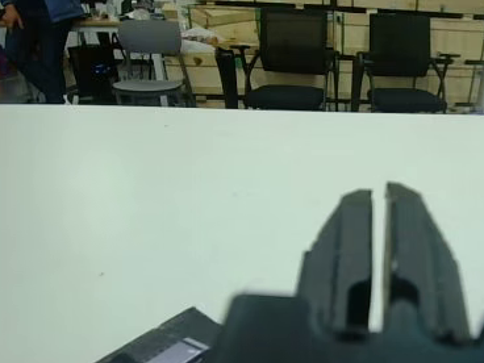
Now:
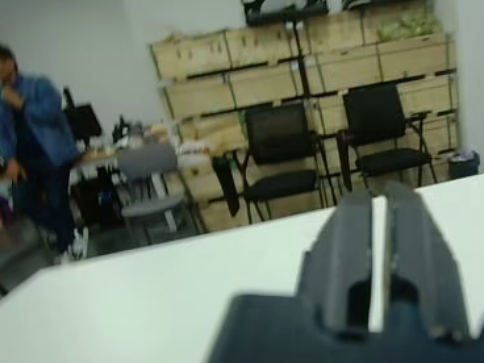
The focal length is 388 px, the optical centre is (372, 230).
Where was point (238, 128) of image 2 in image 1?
[252, 25]
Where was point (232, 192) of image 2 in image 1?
[232, 92]
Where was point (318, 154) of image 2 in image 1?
[331, 74]
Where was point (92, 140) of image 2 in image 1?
[98, 4]
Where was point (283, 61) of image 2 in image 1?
out of view
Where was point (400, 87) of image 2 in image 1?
[433, 21]
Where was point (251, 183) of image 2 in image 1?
[254, 87]
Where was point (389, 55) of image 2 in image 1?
out of view
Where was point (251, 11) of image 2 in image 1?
out of view
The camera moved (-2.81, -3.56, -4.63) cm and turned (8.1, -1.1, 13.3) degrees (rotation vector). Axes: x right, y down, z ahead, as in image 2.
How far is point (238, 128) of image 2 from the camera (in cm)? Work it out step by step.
Same point in image 1: (252, 25)
Lens distortion: small
Corrected for the turn = (252, 25) rotated by (-8.1, 1.1, -13.3) degrees = (231, 121)
Shift in x = 231 − 238 = -7 px, too small to triangulate
Depth by eye ≈ 264.4 cm
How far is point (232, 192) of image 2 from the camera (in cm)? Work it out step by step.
Same point in image 1: (232, 92)
Lens distortion: small
Corrected for the turn = (232, 92) rotated by (-8.1, 1.1, -13.3) degrees = (224, 185)
Shift in x = 224 − 232 = -8 px, too small to triangulate
Depth by eye ≈ 220.6 cm
